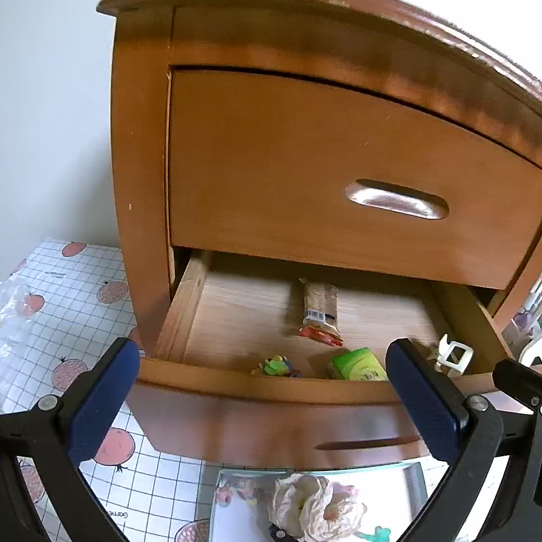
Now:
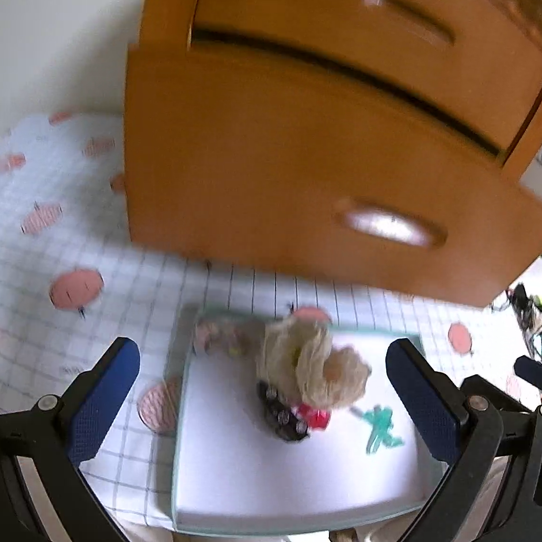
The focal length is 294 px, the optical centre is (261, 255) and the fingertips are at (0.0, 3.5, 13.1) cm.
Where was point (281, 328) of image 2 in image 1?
[289, 483]
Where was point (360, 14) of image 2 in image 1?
[346, 215]
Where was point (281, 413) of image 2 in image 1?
out of view
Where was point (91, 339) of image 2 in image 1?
[129, 490]
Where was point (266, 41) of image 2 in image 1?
[249, 254]
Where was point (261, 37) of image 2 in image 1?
[244, 253]
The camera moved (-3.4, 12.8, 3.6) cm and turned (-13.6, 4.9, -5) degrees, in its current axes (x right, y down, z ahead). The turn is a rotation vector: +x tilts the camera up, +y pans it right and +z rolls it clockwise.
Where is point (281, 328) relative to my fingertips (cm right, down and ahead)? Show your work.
Match in image 1: (289, 483)
Lens distortion: too large to triangulate
Depth by eye ≈ 28.7 cm
Right of the camera ≈ 2.0 cm
Down from the camera ≈ 7.3 cm
From the fingertips = (right, down, depth) − fingertips = (2.0, 7.3, 28.7) − (0.0, 3.5, 13.1) = (2.0, 3.8, 15.6) cm
Is that point where the fingertips would close? no
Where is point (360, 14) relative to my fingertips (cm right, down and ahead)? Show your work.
Match in image 1: (346, 215)
Lens distortion: too large to triangulate
Depth by eye ≈ 17.5 cm
Right of the camera ≈ 8.4 cm
Down from the camera ≈ -20.5 cm
From the fingertips = (right, down, depth) − fingertips = (8.4, -20.5, 17.5) − (0.0, 3.5, 13.1) = (8.4, -24.0, 4.4) cm
Is that point where the fingertips would close? no
